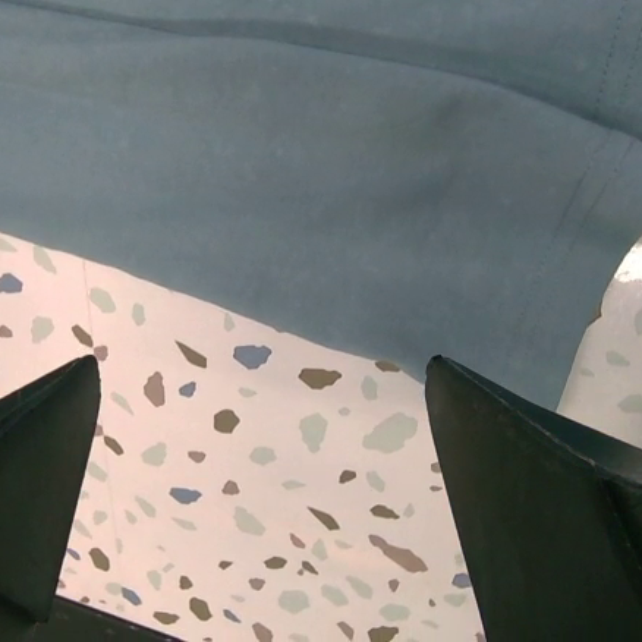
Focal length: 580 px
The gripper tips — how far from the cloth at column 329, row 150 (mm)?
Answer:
It measures 103 mm.
